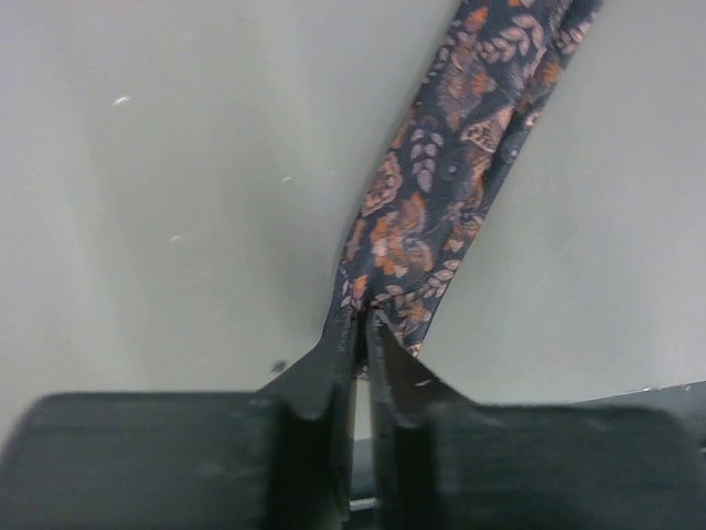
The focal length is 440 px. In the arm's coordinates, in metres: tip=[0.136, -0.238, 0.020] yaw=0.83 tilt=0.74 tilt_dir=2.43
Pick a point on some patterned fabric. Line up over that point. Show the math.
Patterned fabric: pixel (505, 50)
Where the gripper would land: (357, 310)
Gap right in the picture ~ 0.046 m
Gap up in the picture ~ 0.087 m
Picture right, in the arm's axes = (cos(yaw), sin(yaw)) = (cos(0.83), sin(0.83)) = (0.675, 0.738)
Picture up, in the arm's axes = (-sin(yaw), cos(yaw)) = (-0.738, 0.675)
Move = gap right * picture right + gap up * picture up = 0.046 * (0.675, 0.738) + 0.087 * (-0.738, 0.675) = (-0.033, 0.093) m
New position = tip + move = (0.136, -0.238) + (-0.033, 0.093) = (0.103, -0.145) m
Distance to move = sqrt((-0.033)**2 + 0.093**2) = 0.099 m
Lined up to begin with (within 0.02 m)? 0.099 >= 0.02, so no
